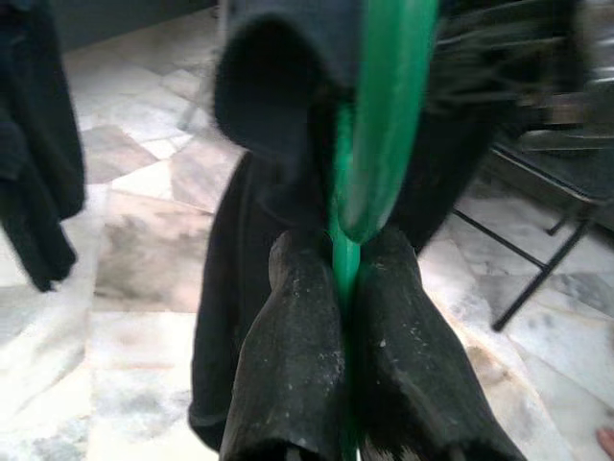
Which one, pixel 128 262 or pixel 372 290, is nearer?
pixel 372 290

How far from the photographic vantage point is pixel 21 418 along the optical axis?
2.177 ft

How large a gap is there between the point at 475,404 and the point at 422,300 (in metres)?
0.017

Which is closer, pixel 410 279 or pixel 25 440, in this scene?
pixel 410 279

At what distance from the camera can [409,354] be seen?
5.6 cm

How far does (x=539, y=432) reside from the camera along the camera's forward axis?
77.1 cm

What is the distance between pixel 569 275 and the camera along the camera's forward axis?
101.6 centimetres

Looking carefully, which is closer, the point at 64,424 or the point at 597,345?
the point at 64,424

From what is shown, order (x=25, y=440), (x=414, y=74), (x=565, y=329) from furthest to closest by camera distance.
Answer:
(x=565, y=329) → (x=25, y=440) → (x=414, y=74)

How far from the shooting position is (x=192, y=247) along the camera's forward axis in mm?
921

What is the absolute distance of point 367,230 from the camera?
6.3 centimetres

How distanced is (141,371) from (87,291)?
219mm

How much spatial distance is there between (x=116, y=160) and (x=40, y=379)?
582mm

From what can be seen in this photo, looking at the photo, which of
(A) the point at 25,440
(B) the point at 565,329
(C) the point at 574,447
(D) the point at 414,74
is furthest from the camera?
(B) the point at 565,329

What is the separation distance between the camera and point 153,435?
0.676 m

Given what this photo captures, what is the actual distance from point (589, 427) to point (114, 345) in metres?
0.984

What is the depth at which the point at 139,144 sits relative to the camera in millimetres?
1096

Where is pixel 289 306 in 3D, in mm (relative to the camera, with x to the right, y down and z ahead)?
(-3, 12, 62)

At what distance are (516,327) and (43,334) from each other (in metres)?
1.020

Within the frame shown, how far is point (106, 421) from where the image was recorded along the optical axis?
67.8 centimetres

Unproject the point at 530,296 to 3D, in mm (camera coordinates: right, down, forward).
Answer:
(495, 142, 844)

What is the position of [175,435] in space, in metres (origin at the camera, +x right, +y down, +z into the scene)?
(-0.234, 0.363, 0.681)

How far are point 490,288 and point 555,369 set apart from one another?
8.58 inches
